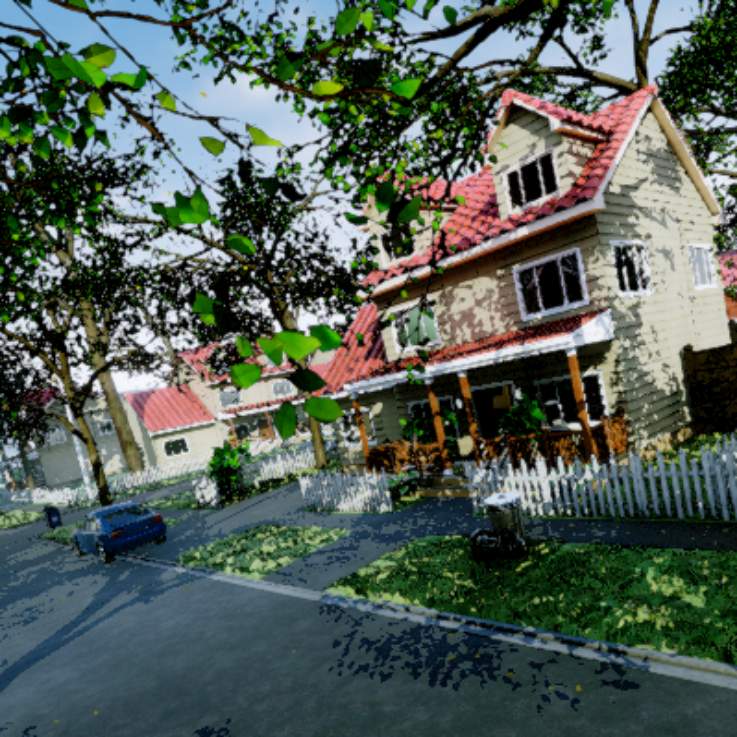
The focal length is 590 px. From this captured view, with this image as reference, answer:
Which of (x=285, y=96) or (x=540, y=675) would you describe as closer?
(x=540, y=675)

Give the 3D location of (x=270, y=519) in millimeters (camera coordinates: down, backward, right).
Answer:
(4668, -17967, -2900)

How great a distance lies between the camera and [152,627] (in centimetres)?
1068

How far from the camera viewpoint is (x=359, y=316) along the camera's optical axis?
25803mm

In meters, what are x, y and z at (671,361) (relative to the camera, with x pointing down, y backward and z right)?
(-0.19, -15.51, 8.33)

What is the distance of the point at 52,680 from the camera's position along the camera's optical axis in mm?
9174

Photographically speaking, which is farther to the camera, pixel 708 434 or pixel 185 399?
pixel 185 399

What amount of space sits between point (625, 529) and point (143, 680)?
26.0 feet

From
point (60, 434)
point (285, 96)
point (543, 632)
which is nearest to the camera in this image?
point (543, 632)

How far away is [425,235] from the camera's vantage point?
18081 mm

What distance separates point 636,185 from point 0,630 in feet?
59.6

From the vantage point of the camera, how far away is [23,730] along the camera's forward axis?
25.1 ft

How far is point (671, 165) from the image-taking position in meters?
17.2

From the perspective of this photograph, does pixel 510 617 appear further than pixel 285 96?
No

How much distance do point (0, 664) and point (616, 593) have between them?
34.4 feet

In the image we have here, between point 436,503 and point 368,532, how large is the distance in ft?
7.28

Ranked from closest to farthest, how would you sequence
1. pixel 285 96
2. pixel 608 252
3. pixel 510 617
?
1. pixel 510 617
2. pixel 285 96
3. pixel 608 252

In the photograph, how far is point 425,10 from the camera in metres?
4.39

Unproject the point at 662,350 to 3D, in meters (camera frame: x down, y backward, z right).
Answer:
(-0.47, -15.23, 7.90)

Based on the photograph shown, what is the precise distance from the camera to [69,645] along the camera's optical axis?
10712mm

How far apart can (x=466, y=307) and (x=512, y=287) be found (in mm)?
1684

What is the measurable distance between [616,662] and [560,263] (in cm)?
1072

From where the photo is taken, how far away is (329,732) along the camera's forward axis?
5816 mm
